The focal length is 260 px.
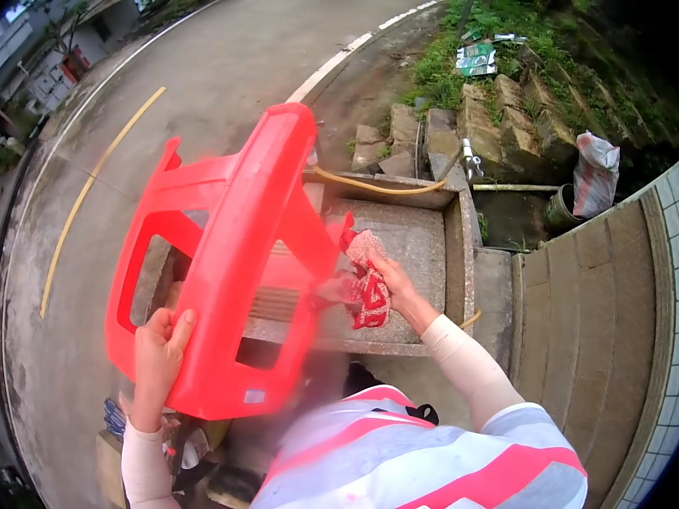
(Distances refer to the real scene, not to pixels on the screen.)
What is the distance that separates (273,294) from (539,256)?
4.541 feet

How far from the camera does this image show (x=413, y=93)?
7.078ft

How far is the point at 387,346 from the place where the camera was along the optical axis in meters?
0.715

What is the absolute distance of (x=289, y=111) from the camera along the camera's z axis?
0.360 metres

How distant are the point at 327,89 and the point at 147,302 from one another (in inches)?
107.29

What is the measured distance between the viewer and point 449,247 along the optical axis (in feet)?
3.179

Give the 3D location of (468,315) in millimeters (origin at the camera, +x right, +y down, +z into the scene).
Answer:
(412, 192, 744)

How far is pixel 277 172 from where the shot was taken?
0.335 meters

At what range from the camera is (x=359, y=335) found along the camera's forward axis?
0.835 meters

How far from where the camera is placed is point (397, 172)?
1.944 metres

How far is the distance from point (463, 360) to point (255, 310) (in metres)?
0.595

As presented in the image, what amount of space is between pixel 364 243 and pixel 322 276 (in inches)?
3.80

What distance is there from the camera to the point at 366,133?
2245mm

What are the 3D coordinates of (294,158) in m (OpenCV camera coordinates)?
(-0.065, -0.143, 0.366)

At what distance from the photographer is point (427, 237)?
100.9 cm

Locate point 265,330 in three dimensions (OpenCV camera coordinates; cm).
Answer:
(-21.3, 22.2, 71.8)

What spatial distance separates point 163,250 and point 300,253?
23.28 inches
